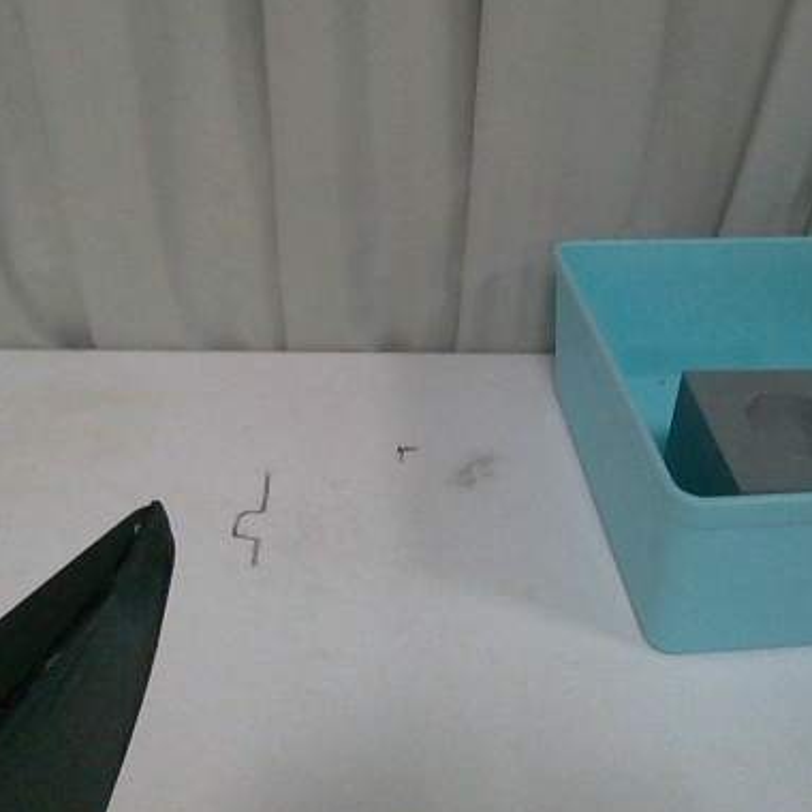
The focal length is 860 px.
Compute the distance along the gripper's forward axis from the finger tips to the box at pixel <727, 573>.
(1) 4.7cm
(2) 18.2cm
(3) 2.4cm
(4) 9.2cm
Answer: 2
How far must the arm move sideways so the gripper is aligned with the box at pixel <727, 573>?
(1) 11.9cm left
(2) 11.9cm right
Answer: 2
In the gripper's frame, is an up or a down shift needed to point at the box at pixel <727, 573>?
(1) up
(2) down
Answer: 2
